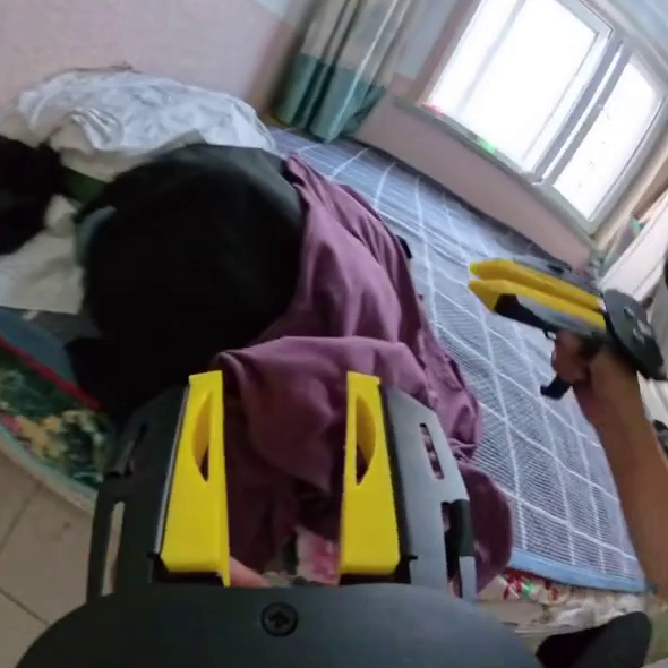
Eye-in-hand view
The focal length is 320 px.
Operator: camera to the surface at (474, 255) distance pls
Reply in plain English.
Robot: Depth: 121 centimetres.
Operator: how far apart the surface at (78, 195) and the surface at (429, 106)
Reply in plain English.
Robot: roughly 207 centimetres
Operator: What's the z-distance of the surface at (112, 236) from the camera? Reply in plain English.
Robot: Looks like 21 centimetres.
